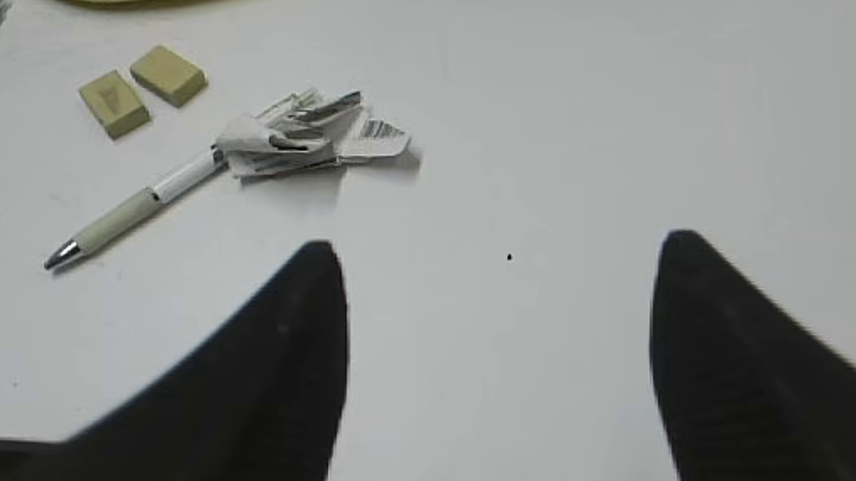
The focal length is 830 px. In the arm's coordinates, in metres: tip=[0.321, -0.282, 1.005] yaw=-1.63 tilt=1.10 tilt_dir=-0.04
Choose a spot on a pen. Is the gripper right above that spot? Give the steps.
Pen: at (137, 207)
Going straight down, the gripper lands: below the image
Gap right in the image ≈ -0.171 m
Gap up in the image ≈ 0.161 m
Image right, in the arm's axes = (cos(yaw), sin(yaw)) = (cos(-1.63), sin(-1.63)) = (-0.059, -0.998)
Image up, in the arm's axes = (-sin(yaw), cos(yaw)) = (0.998, -0.059)
Move = gap right × image right + gap up × image up = -0.171 × (-0.059, -0.998) + 0.161 × (0.998, -0.059) = (0.171, 0.161) m
New position = tip + move = (0.321, -0.282) + (0.171, 0.161) = (0.492, -0.121) m
Length of the move = √(0.171² + 0.161²) = 0.235 m
Lined up (within 0.02 m)? 0.235 ≥ 0.02, so no
